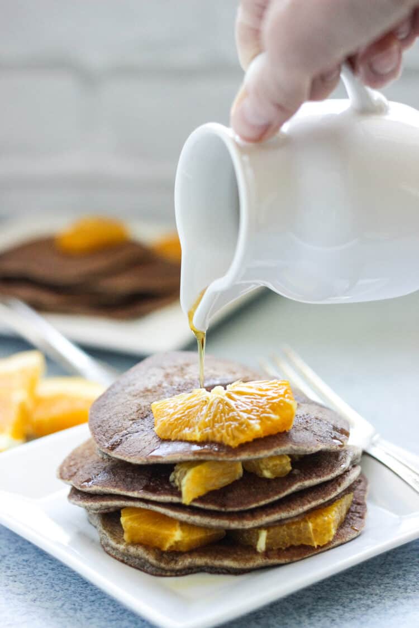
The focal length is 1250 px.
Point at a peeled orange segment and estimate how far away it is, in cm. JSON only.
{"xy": [227, 412], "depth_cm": 47.4}
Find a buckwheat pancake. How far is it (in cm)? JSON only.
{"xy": [218, 500], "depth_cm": 46.6}
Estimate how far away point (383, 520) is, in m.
0.50
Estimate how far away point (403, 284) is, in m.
0.48
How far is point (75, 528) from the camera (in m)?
0.51
